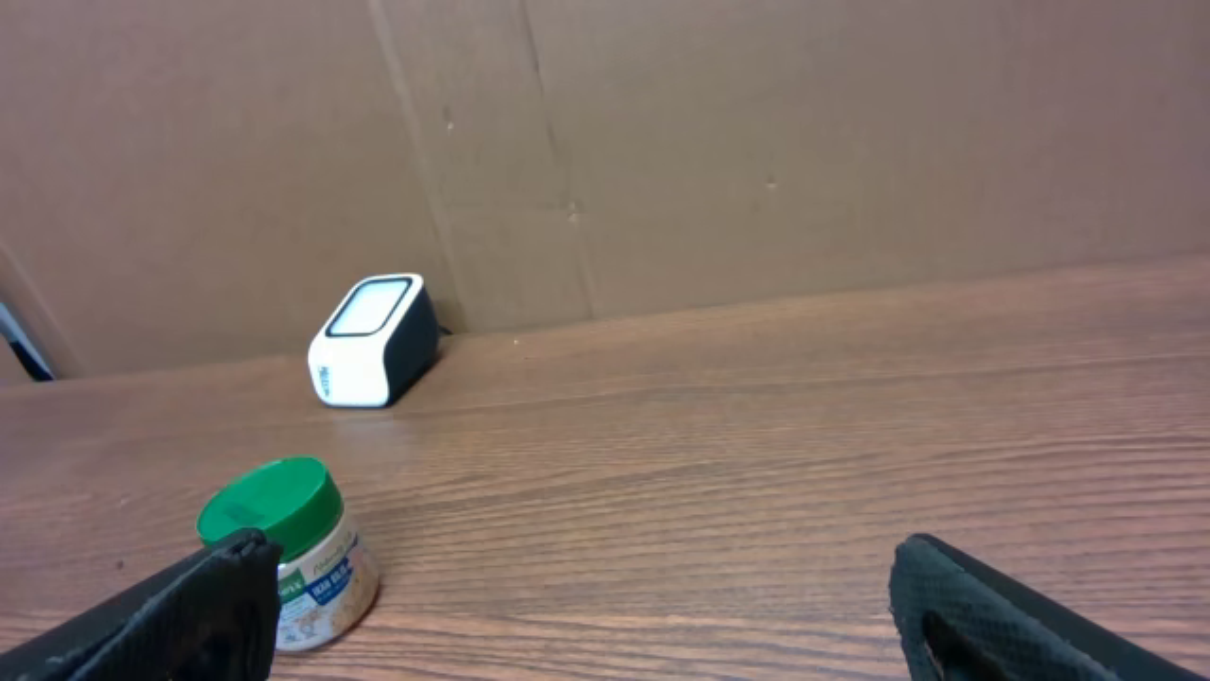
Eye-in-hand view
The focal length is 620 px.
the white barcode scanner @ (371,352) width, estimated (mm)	116
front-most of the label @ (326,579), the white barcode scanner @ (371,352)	label
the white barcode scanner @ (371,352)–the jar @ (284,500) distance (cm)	25
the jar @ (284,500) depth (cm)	31
